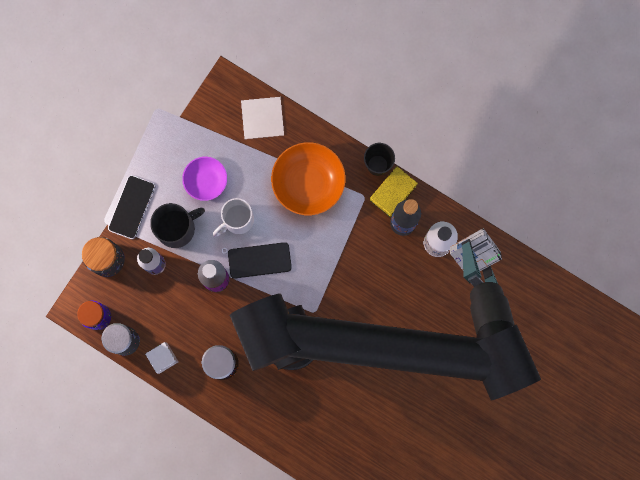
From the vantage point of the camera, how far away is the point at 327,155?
2.658 metres

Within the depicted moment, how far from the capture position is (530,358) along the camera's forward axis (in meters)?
2.077

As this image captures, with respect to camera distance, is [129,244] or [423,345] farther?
[129,244]

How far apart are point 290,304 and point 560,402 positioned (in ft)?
2.147

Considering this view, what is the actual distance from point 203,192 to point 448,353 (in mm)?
853

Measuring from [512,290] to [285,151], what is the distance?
0.613 meters

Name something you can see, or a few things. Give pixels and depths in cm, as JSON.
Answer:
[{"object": "jar", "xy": [94, 315], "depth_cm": 254.1}, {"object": "bowl", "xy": [204, 178], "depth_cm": 267.5}]

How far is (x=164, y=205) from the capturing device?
257.9cm

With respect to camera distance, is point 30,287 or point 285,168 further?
point 30,287

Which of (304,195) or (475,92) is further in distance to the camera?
(475,92)

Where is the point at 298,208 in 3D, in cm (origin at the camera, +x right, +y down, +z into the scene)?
(-5.0, -7.3, 264.6)

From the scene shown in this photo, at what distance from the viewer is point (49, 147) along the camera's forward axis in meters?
3.589

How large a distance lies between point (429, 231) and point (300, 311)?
351mm

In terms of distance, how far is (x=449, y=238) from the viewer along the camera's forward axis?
251.0 cm

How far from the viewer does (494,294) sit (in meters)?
2.181

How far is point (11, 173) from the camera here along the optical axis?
3577mm

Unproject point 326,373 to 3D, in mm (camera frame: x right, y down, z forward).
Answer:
(15, 305, 2618)

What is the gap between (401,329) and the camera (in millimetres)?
2072
